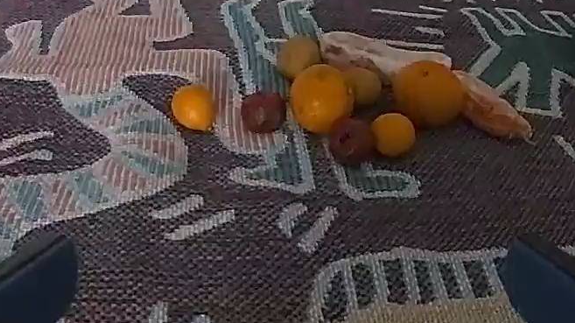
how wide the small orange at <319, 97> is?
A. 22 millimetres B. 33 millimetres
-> B. 33 millimetres
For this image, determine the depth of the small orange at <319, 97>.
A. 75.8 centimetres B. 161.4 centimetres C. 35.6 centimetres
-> C. 35.6 centimetres
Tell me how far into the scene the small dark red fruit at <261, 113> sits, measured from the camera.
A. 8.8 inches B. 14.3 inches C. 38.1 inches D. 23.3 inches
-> B. 14.3 inches
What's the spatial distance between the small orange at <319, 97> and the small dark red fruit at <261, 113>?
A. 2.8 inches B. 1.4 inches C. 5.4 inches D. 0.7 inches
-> B. 1.4 inches
